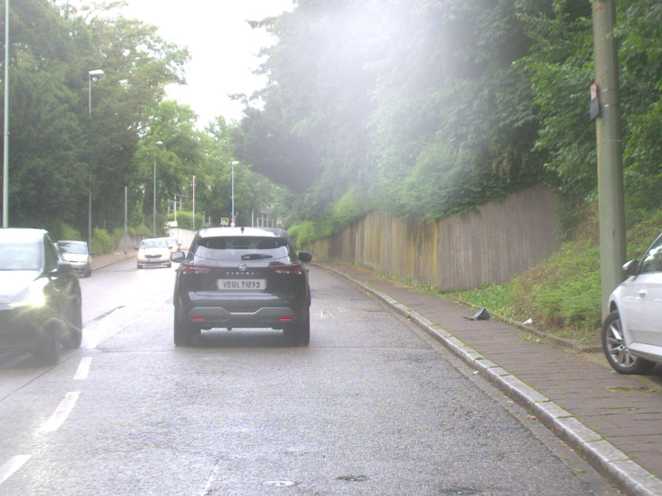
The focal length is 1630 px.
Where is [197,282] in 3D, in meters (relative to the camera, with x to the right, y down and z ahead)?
(-1.70, 0.44, 20.64)

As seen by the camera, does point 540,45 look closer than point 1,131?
Yes

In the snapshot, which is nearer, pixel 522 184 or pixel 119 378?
pixel 119 378

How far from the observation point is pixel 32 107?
66426 millimetres

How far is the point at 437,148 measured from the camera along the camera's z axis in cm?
4124

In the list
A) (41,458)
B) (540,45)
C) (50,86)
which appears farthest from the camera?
(50,86)

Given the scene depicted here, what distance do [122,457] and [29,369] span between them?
7.72 metres

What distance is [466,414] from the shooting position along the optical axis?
13.7 m

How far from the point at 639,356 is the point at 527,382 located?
3.64 ft

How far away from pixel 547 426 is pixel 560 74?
50.7ft

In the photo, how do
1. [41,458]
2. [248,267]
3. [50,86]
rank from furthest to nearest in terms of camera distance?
[50,86] → [248,267] → [41,458]

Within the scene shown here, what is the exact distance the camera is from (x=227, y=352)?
20827 millimetres

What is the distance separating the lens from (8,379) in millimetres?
17136

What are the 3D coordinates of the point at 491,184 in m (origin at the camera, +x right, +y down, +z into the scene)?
(3.72, -1.47, 37.97)

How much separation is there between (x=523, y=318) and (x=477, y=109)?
9.85 meters

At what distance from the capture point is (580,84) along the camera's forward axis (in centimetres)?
2736

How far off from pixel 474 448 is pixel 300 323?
9.29 metres

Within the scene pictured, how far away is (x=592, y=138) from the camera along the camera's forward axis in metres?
28.6

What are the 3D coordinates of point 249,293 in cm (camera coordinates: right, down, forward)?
(-104, 58, 2085)

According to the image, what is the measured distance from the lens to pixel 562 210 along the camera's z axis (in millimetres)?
37902

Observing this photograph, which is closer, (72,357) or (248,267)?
(72,357)

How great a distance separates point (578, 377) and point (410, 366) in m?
3.19

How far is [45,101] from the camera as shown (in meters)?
66.2
